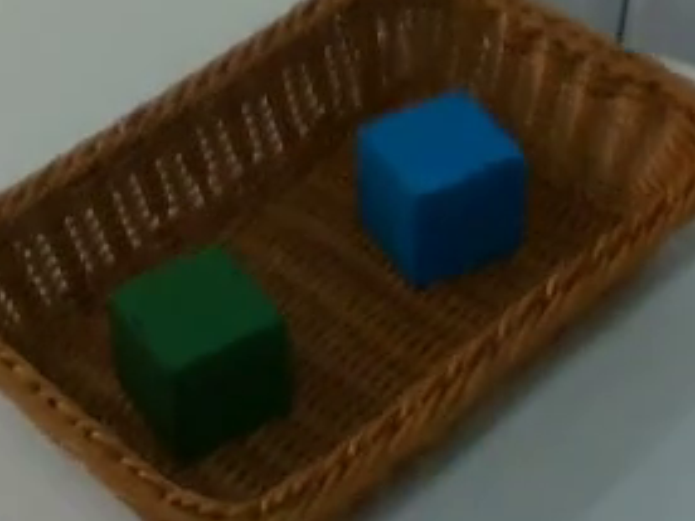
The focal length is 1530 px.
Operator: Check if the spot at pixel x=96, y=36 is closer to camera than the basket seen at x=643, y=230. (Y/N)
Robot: N
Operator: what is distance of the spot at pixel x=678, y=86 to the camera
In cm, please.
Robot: 62.5 cm
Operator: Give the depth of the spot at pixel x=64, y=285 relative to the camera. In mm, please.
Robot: 610 mm
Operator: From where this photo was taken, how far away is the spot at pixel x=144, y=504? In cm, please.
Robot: 48.3 cm
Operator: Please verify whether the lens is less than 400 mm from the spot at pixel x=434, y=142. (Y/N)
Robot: N
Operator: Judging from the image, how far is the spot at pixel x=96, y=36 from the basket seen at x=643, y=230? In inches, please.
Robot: 12.7 in
